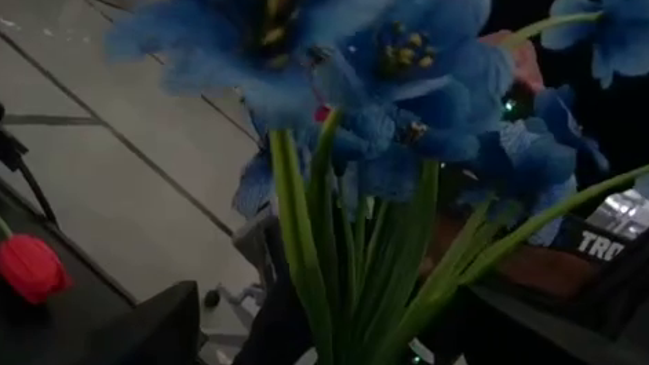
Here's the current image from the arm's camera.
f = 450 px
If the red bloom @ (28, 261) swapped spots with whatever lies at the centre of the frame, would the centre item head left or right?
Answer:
Left
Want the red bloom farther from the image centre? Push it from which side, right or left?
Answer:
Right
